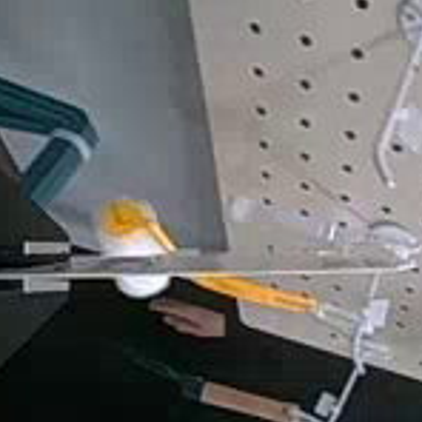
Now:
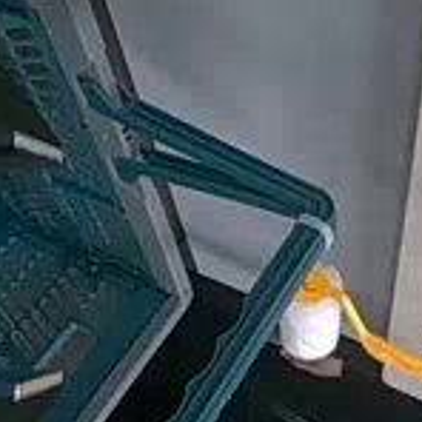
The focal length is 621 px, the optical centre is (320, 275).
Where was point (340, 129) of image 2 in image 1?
[147, 72]
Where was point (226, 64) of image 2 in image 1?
[28, 15]
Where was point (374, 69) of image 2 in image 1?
[161, 7]
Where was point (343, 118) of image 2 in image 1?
[147, 60]
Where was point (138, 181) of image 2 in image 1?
out of view
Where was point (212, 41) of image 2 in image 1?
out of view
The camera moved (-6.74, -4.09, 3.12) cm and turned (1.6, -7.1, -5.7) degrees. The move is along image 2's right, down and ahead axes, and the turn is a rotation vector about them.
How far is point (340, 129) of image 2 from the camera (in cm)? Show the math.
Same point in image 1: (147, 72)
Lens distortion: small
Corrected for the turn = (147, 72) rotated by (-1.6, 7.1, 5.7) degrees = (248, 84)
Parallax in x = 248 - 340 = -92 px
Pixels from centre = 248 - 320 = -72 px
Depth = (focal length * move right - pixels from centre * move ahead) / parallax = (621 * (-6.74) - (-72) * 3.12) / (-92) = (-4185.54 - (-224.64)) / (-92) = -3960.9 / (-92) = 43.1 cm
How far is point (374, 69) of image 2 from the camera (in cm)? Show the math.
Same point in image 1: (161, 7)
Lens distortion: small
Corrected for the turn = (161, 7) rotated by (-1.6, 7.1, 5.7) degrees = (268, 22)
Parallax in x = 268 - 374 = -106 px
Pixels from centre = 268 - 320 = -52 px
Depth = (focal length * move right - pixels from centre * move ahead) / parallax = (621 * (-6.74) - (-52) * 3.12) / (-106) = (-4185.54 - (-162.24)) / (-106) = -4023.3 / (-106) = 38.0 cm
